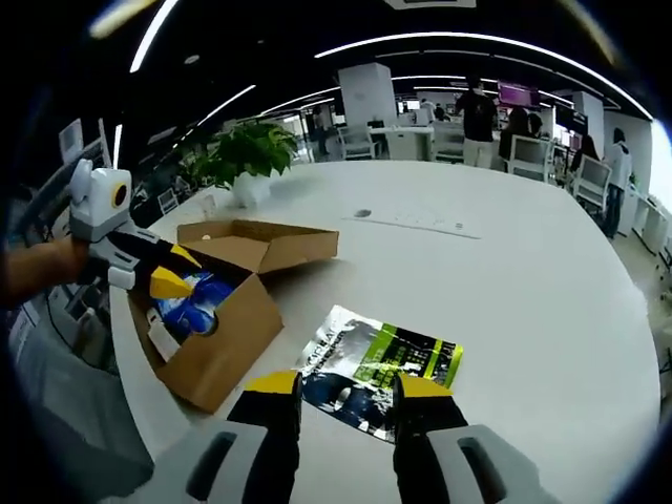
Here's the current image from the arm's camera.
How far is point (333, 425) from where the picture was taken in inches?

6.6 in

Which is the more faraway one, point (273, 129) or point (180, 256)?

Point (273, 129)

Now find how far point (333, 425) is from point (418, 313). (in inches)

6.3 in

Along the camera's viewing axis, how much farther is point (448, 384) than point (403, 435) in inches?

4.4 in

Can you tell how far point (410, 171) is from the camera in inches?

29.1 in

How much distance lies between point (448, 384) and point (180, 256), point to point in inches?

11.9 in

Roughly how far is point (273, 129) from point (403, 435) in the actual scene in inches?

31.2 in

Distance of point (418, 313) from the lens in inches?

10.0 in

